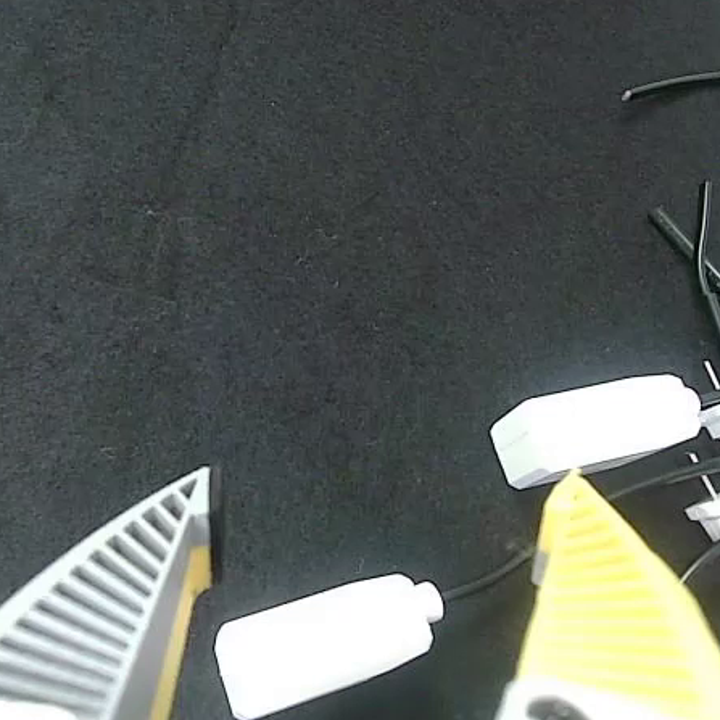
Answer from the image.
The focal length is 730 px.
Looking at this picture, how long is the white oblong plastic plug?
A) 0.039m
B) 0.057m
B
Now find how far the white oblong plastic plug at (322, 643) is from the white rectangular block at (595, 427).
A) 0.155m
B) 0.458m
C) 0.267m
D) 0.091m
D
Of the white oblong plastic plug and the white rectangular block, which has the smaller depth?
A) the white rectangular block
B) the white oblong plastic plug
B
